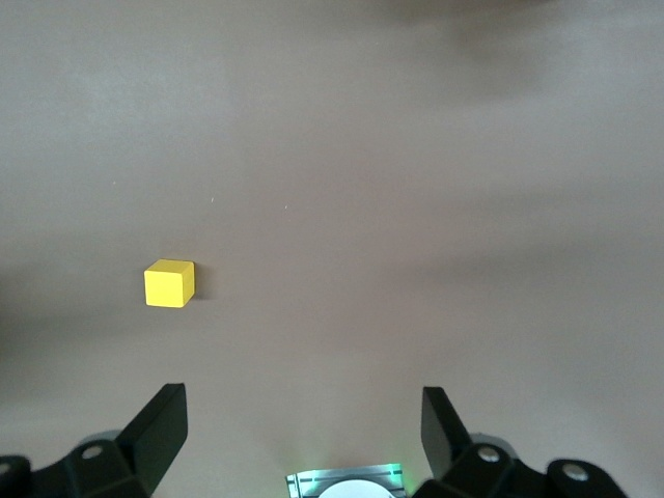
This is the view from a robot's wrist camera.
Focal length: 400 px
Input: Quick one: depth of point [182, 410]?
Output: Roughly 147 millimetres
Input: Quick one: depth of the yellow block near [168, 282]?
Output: Roughly 517 millimetres
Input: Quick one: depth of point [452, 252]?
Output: Roughly 558 millimetres
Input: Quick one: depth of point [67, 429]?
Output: Roughly 641 millimetres
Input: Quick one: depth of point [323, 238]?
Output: Roughly 552 millimetres
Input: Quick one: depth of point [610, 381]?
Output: Roughly 619 millimetres
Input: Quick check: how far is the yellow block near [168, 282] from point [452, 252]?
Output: Roughly 383 millimetres
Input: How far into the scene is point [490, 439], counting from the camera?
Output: Roughly 648 millimetres
